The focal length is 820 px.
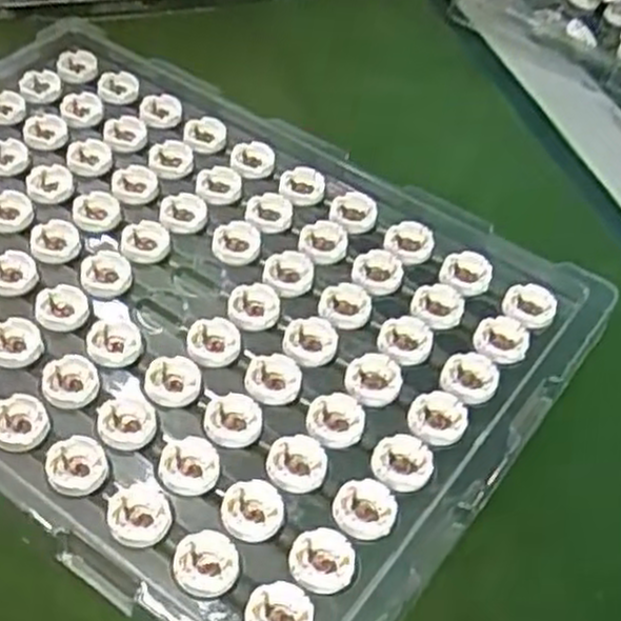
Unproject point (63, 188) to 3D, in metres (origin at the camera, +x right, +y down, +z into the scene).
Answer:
(-0.123, -0.060, 0.405)

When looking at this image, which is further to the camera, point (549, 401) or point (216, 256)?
point (216, 256)

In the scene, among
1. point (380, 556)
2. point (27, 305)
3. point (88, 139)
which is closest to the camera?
point (380, 556)

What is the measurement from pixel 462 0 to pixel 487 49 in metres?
0.050

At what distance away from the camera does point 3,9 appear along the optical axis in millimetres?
516

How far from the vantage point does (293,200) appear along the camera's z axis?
421 mm

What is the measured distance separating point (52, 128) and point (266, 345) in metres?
0.178

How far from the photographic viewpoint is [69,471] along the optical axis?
0.296 metres

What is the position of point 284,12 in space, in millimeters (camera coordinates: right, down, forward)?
(-20, -193, 571)

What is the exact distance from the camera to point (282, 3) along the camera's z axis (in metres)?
0.572

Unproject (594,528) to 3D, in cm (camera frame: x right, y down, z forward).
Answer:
(10.7, 8.4, 31.8)

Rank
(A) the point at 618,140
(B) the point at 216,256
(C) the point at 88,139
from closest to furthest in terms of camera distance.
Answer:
1. (B) the point at 216,256
2. (C) the point at 88,139
3. (A) the point at 618,140

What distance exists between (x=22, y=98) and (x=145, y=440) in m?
0.233

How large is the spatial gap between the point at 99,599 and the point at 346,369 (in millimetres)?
141

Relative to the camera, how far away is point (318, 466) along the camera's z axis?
312 millimetres

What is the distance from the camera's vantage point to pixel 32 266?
0.364 m

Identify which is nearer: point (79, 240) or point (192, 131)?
point (79, 240)

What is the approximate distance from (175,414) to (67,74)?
0.800ft

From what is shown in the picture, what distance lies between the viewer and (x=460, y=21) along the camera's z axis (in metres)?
0.577

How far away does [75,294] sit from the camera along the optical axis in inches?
14.09

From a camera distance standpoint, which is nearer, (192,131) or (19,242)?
(19,242)

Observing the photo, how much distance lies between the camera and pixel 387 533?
11.79 inches

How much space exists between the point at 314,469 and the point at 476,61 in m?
0.329
